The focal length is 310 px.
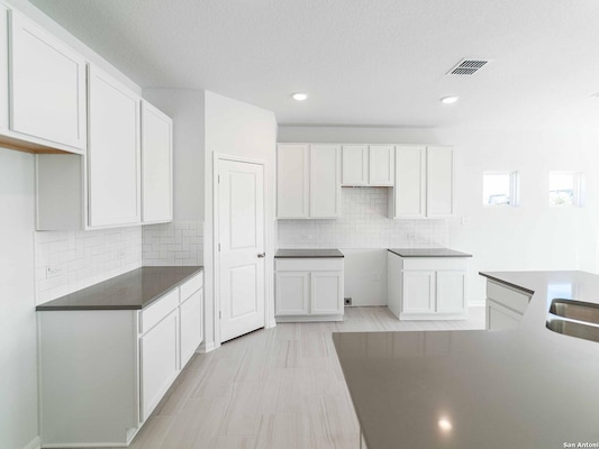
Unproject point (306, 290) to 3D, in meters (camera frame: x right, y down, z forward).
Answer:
(0.09, 0.84, 4.02)

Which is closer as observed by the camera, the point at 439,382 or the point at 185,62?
the point at 439,382

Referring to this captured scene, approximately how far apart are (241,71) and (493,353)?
108 inches

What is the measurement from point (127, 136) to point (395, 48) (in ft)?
6.90

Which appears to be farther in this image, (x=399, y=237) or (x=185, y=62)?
(x=399, y=237)

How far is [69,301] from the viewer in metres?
2.03

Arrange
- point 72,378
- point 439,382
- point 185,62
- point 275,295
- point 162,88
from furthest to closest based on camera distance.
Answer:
point 275,295 → point 162,88 → point 185,62 → point 72,378 → point 439,382

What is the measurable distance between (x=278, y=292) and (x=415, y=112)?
288cm

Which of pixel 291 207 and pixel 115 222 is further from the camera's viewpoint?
pixel 291 207

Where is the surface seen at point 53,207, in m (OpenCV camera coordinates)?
(-1.49, -0.11, 1.96)

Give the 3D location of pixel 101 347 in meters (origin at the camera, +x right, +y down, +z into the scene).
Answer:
(-1.19, 0.74, 1.93)

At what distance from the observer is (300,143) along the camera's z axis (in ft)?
14.6

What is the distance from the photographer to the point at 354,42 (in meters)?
2.27

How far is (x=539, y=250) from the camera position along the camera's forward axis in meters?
4.71

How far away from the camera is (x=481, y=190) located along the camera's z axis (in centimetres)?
466

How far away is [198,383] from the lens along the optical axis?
105 inches

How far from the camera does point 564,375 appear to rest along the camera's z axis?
3.35 feet

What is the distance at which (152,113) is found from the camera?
2.74 m

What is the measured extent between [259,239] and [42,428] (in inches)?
93.3

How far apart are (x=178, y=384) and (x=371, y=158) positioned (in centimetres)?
345

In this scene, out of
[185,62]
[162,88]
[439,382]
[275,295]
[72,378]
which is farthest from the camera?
[275,295]

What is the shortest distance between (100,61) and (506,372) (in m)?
3.36

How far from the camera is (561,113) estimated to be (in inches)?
152
